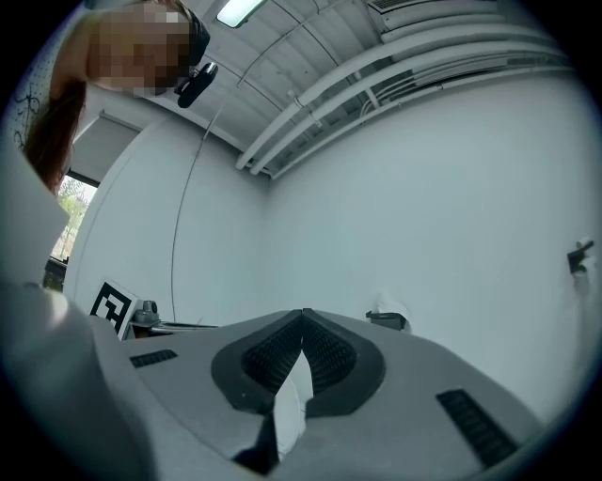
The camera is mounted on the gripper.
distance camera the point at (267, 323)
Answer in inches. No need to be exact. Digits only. 3
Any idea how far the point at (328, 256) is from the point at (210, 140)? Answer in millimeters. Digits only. 1501
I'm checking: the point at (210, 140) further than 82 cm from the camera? Yes.
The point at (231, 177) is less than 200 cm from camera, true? Yes.
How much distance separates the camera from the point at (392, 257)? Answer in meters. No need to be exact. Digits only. 0.58
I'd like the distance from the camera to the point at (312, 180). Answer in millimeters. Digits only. 1068
